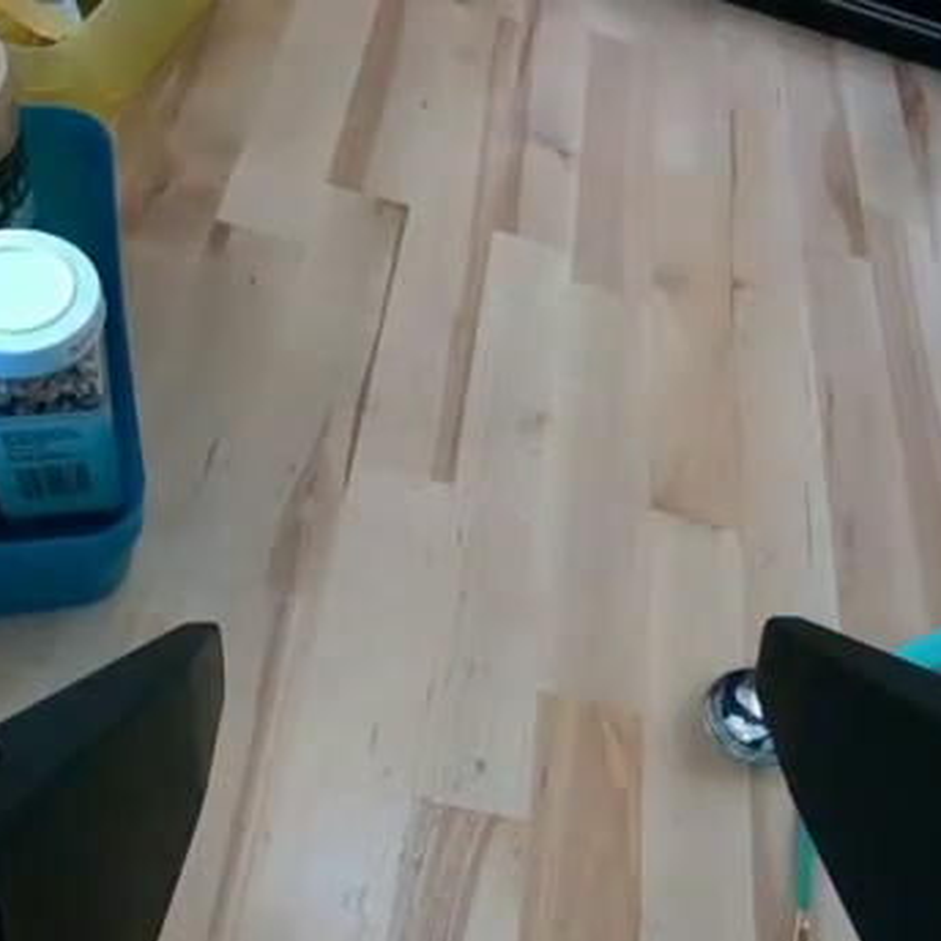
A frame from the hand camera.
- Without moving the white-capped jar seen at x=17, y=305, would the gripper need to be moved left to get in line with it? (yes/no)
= yes
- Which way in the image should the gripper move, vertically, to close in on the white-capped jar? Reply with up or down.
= up
